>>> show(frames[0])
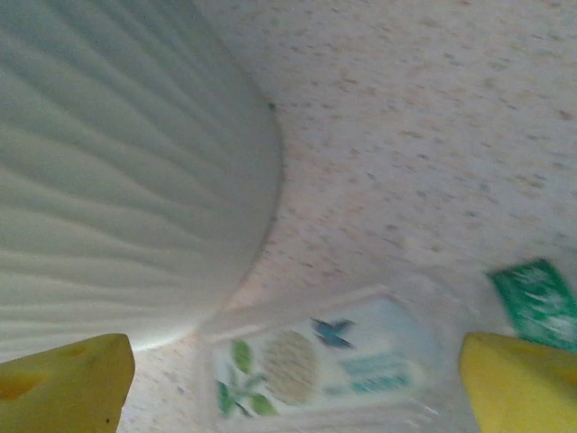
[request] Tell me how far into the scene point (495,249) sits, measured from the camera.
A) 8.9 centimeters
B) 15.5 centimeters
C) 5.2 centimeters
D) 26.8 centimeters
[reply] B
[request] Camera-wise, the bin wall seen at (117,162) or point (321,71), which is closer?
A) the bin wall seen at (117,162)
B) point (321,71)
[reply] A
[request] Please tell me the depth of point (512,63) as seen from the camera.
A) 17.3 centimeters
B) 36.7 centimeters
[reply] A
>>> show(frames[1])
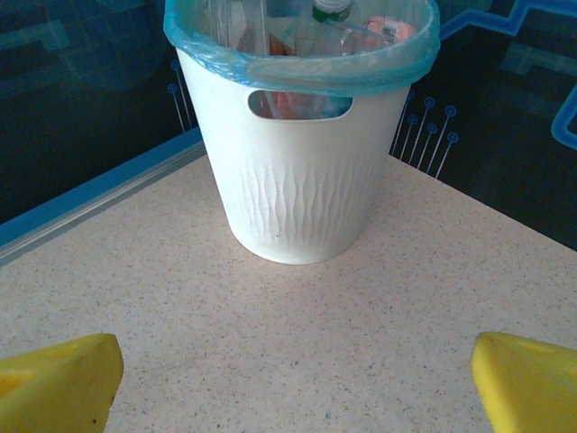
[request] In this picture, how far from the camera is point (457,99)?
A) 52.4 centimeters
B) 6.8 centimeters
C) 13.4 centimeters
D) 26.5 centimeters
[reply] A
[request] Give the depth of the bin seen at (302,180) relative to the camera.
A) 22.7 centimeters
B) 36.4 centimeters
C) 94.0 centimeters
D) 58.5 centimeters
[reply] B
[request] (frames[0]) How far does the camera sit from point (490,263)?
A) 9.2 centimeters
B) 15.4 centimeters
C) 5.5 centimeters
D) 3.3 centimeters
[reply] B
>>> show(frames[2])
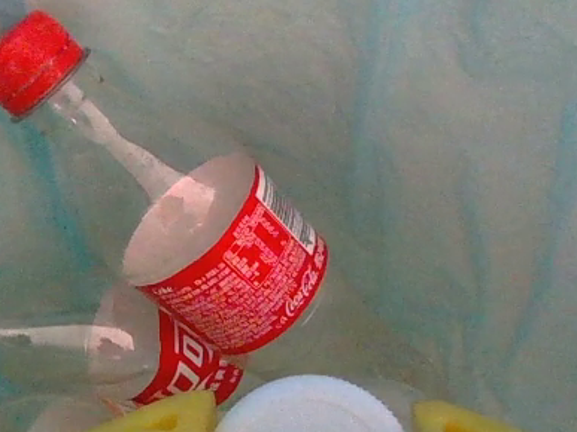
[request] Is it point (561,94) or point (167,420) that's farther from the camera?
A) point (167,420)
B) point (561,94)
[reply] B
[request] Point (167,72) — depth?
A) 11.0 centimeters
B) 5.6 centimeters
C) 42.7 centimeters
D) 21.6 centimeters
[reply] D
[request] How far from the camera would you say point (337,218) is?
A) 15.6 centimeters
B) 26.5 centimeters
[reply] B
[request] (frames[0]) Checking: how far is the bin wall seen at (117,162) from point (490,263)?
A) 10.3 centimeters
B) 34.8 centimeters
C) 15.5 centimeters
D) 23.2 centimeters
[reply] C
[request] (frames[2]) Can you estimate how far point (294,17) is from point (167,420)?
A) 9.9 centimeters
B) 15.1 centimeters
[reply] B
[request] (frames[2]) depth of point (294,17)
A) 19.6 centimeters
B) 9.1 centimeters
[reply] A
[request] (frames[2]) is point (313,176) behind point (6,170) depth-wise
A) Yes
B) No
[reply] A
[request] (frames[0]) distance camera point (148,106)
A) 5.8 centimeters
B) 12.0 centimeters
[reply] B
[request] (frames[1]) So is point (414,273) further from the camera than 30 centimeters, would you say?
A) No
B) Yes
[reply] B
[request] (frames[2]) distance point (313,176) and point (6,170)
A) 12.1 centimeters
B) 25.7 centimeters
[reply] A
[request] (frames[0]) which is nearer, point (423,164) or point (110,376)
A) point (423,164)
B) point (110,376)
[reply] B
